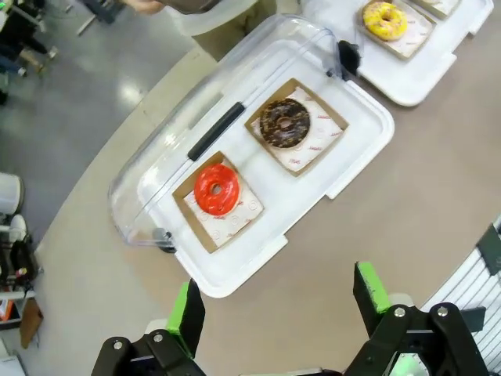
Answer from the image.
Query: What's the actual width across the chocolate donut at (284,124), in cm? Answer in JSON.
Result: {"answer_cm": 8.6}
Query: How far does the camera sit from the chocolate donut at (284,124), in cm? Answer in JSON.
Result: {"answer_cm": 48.7}
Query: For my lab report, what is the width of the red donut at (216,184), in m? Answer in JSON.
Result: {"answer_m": 0.084}
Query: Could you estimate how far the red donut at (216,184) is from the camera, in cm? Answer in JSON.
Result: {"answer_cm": 50.6}
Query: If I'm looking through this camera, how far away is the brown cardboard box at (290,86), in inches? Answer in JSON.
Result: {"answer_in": 19.5}
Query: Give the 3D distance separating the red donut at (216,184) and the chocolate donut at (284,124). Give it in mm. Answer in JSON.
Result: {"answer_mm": 161}
